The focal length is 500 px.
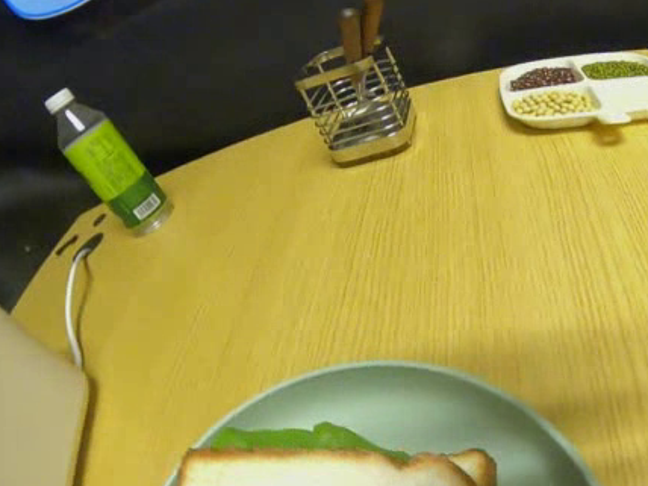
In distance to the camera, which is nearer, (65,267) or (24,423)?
(24,423)

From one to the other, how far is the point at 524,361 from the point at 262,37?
1.762 feet

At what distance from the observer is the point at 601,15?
46.8 cm

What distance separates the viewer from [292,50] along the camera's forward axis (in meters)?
0.577

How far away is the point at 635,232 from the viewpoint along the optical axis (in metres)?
0.238

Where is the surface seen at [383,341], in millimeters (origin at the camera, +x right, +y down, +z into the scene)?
(31, 60, 258)

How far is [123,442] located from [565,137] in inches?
15.61

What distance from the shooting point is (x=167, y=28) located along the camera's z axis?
0.566m

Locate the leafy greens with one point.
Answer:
[292,436]

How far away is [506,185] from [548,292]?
0.119m

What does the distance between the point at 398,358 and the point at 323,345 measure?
50 millimetres

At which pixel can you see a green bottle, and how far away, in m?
(111, 162), 0.500 m

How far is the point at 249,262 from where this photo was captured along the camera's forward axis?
38.4 cm

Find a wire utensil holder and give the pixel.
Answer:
(356, 103)

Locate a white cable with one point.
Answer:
(71, 295)

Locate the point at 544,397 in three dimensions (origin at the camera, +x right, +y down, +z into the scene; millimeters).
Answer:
(93, 74, 187)

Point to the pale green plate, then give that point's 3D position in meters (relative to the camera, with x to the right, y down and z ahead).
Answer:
(429, 394), at (0.042, 0.070, 0.189)

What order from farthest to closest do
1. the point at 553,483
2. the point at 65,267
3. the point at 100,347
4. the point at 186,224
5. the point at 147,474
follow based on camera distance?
1. the point at 65,267
2. the point at 186,224
3. the point at 100,347
4. the point at 147,474
5. the point at 553,483

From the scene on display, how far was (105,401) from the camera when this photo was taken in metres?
0.318

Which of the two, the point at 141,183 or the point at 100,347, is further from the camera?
the point at 141,183

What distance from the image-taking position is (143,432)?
0.275m

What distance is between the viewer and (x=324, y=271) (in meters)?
0.332
